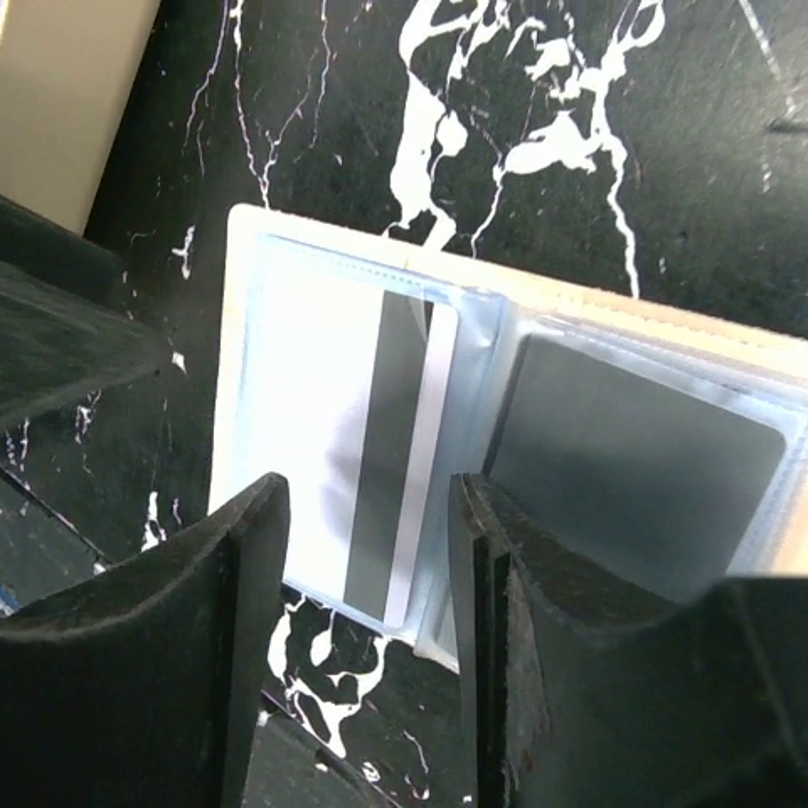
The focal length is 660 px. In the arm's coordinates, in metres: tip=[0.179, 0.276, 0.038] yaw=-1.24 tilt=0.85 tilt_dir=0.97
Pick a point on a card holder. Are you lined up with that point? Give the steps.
Card holder: at (692, 446)
Where the gripper would land if lowered straight down: (399, 469)
Error right in the picture ≈ 0.065 m
Error up in the picture ≈ 0.016 m
Picture right, in the arm's axes = (cos(yaw), sin(yaw)) = (cos(-1.24), sin(-1.24)) = (0.325, -0.946)
Picture up, in the arm's axes = (-sin(yaw), cos(yaw)) = (0.946, 0.325)
Move = error right * picture right + error up * picture up = 0.065 * (0.325, -0.946) + 0.016 * (0.946, 0.325) = (0.036, -0.056) m
Target = tip + move = (0.179, 0.276) + (0.036, -0.056) = (0.215, 0.220) m
Length of the move = sqrt(0.036^2 + (-0.056)^2) = 0.067 m
Lined up (within 0.02 m)? 0.067 >= 0.02, so no
